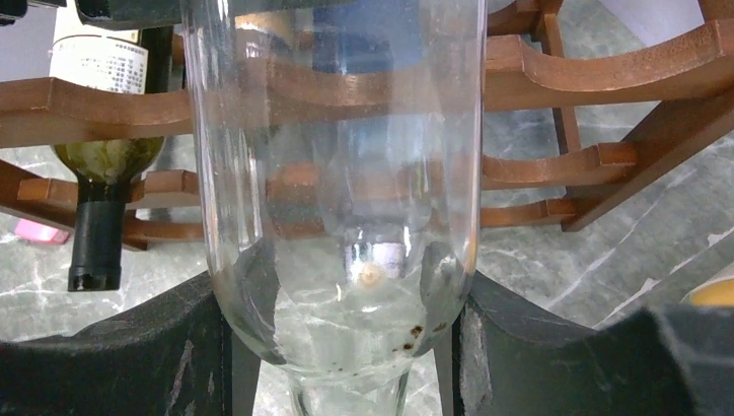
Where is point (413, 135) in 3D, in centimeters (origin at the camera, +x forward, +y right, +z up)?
(7.6, 0.8, 1.3)

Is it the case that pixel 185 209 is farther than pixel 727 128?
Yes

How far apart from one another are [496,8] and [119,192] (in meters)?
0.408

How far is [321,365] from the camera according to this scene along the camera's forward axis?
0.085m

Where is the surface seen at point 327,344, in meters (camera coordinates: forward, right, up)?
(0.083, -0.007, -0.025)

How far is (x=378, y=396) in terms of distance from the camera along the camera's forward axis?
9.9 centimetres

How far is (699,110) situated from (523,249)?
0.214 metres

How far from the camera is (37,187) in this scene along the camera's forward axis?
0.969ft

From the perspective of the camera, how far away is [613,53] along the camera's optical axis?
0.441 meters

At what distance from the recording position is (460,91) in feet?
0.262

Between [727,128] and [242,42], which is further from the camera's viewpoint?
[727,128]

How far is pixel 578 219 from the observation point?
361 mm

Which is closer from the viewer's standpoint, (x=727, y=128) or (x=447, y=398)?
(x=447, y=398)

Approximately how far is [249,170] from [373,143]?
22mm

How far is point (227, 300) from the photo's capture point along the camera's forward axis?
8.8 cm

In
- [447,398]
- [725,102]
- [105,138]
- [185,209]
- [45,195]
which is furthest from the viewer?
[185,209]

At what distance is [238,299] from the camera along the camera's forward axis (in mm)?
85

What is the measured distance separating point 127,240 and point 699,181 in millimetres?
533

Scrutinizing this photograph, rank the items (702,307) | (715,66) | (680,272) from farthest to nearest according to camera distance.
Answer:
1. (680,272)
2. (715,66)
3. (702,307)

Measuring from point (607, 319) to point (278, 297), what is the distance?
375mm

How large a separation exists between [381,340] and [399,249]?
0.018 meters

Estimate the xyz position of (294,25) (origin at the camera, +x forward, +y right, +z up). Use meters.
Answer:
(0.070, -0.012, 0.029)

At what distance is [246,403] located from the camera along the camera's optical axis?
0.380 ft
